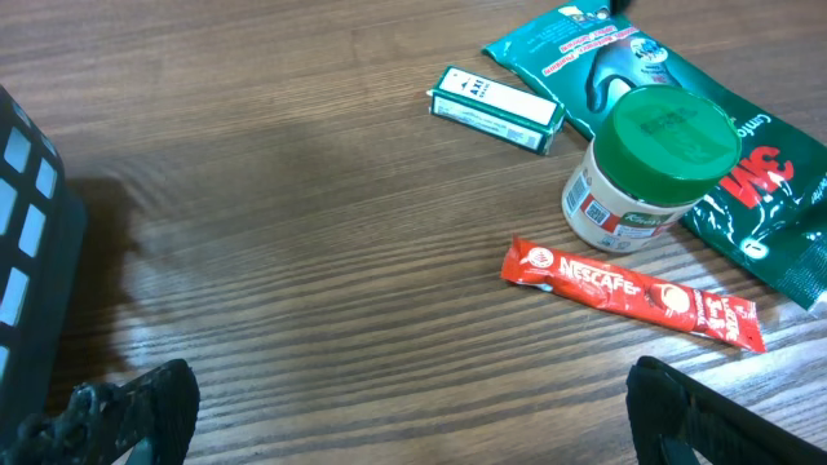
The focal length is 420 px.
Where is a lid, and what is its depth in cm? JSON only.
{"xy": [667, 141], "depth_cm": 21.1}
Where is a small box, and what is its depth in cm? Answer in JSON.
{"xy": [478, 102], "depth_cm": 30.0}
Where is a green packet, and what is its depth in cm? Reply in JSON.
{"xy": [582, 56], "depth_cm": 34.1}
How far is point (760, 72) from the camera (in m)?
0.362
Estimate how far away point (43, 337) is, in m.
0.218
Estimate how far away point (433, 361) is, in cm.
23.5
